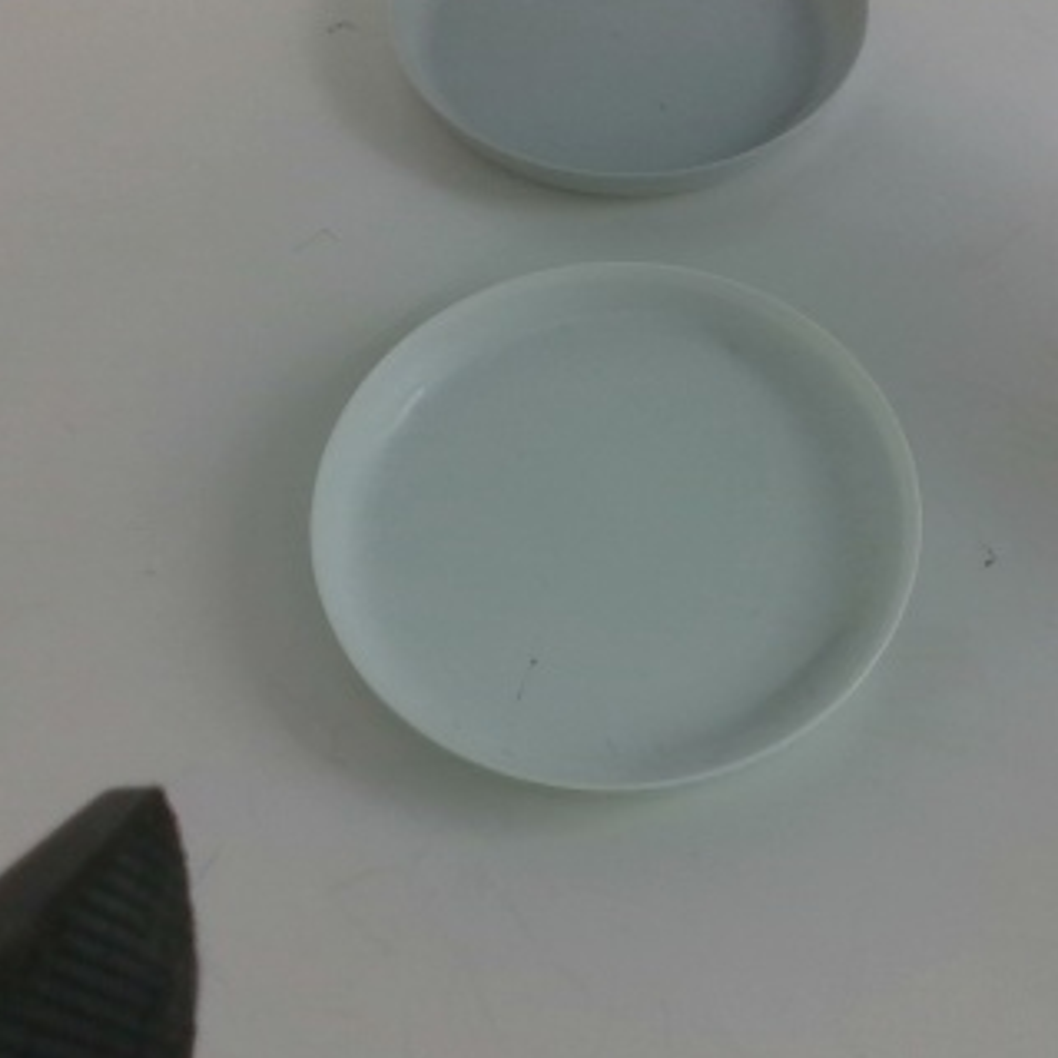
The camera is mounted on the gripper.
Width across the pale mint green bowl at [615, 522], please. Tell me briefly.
The pale mint green bowl at [615, 522] measures 0.193 m across.
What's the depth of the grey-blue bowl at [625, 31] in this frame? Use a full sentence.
The estimated depth of the grey-blue bowl at [625, 31] from the camera is 0.632 m.
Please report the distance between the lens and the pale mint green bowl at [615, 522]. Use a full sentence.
The camera depth at the pale mint green bowl at [615, 522] is 0.489 m.
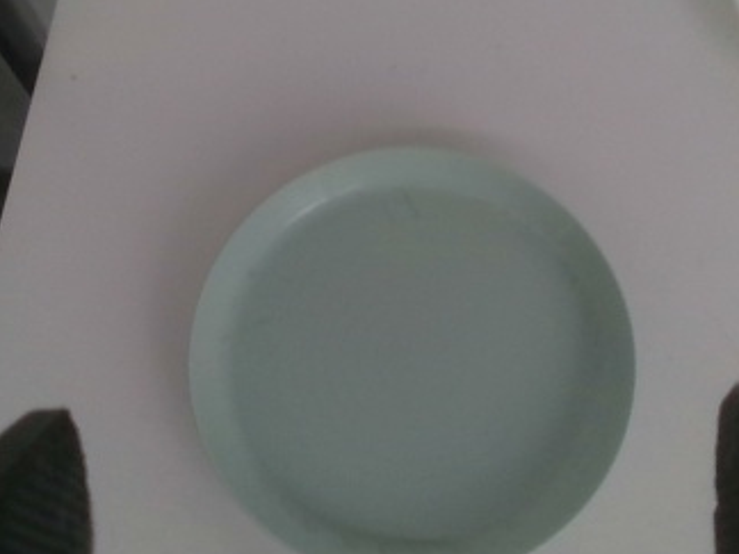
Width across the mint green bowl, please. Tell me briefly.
The mint green bowl measures 0.185 m across.
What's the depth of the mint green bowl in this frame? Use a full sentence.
The estimated depth of the mint green bowl from the camera is 0.446 m.
